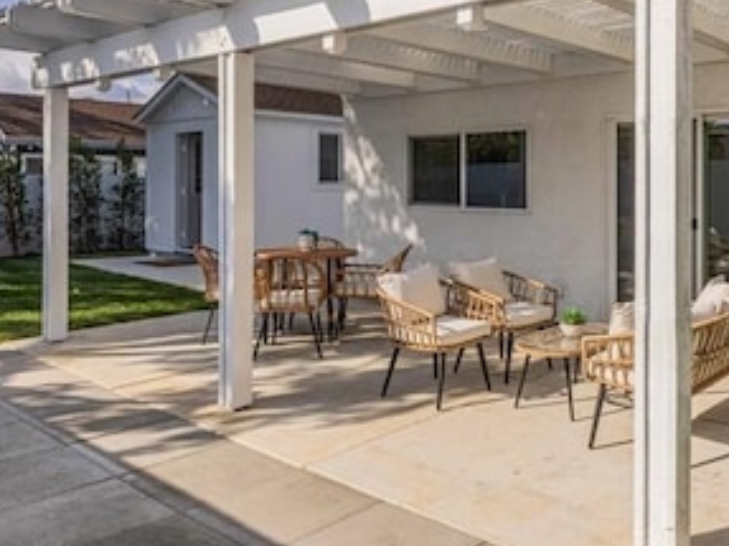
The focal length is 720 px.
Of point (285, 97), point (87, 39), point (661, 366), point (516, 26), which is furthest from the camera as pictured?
point (285, 97)

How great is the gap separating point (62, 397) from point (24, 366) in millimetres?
1385

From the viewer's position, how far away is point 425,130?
10.3 m

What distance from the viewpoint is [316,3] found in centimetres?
520

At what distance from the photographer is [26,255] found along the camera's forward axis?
17.9 metres

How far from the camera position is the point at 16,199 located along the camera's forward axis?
58.0 feet

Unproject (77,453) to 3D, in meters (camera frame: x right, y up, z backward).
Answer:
(-1.80, -1.13, -5.55)

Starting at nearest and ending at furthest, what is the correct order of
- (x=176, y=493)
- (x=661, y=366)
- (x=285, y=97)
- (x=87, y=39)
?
(x=661, y=366)
(x=176, y=493)
(x=87, y=39)
(x=285, y=97)

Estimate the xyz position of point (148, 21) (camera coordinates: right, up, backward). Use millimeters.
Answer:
(-1897, 2315, -6860)

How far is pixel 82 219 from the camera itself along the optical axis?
18.5 meters

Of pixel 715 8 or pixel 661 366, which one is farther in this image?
pixel 715 8

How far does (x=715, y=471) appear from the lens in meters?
4.36

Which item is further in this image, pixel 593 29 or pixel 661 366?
pixel 593 29

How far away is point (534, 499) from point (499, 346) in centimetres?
369

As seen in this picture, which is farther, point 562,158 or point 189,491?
point 562,158

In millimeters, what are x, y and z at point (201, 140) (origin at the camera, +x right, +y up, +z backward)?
(-3391, 2978, -16634)

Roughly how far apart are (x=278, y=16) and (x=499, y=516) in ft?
12.7

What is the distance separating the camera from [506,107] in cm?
898

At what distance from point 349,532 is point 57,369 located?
4775mm

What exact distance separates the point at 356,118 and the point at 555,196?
4.05m

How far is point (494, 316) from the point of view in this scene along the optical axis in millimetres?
6480

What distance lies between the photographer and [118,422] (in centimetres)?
615

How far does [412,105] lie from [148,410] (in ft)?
19.0
